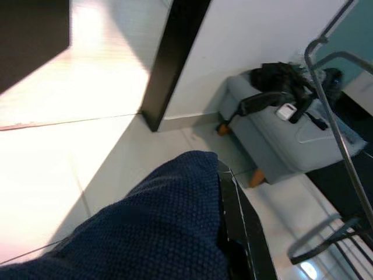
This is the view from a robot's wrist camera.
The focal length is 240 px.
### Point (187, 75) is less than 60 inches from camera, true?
yes

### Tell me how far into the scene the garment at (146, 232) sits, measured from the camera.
It's about 2.5 inches away.

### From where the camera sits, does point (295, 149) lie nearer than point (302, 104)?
yes

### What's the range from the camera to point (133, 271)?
About 2.2 inches.

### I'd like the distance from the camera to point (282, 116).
39.2 inches from the camera.

